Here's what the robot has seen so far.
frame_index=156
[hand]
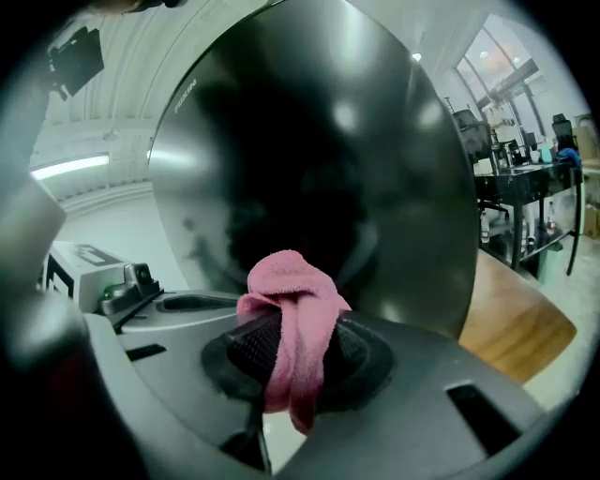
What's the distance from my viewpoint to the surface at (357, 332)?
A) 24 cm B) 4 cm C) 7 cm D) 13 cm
C
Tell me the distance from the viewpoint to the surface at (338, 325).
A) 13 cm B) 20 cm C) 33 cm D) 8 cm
D
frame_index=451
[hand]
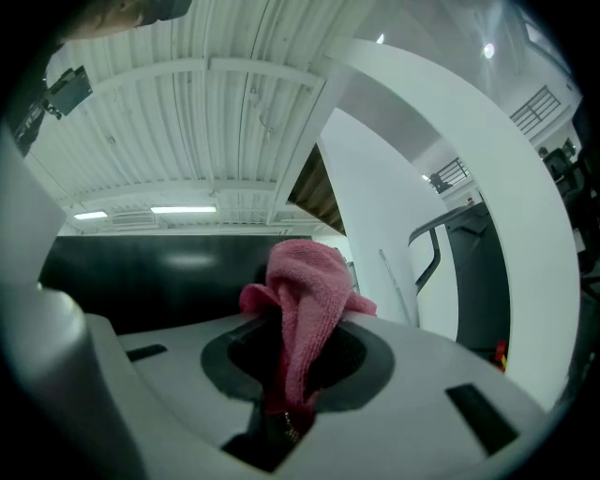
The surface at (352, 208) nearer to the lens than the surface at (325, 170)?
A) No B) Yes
B
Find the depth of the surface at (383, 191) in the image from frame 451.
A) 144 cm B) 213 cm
A
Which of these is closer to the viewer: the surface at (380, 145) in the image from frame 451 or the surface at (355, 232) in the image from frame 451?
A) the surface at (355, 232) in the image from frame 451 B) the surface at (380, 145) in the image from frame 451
A
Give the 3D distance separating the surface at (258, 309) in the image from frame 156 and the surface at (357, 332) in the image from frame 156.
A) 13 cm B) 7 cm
B
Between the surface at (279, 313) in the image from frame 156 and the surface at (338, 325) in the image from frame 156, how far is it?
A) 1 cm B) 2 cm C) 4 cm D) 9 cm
C
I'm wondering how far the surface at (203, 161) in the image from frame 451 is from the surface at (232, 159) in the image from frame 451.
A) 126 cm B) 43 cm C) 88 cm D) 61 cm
B
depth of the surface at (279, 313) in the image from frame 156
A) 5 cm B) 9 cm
B
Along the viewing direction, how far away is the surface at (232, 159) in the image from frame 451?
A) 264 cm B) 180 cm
B
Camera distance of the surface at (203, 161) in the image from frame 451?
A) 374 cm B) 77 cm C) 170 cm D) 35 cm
C
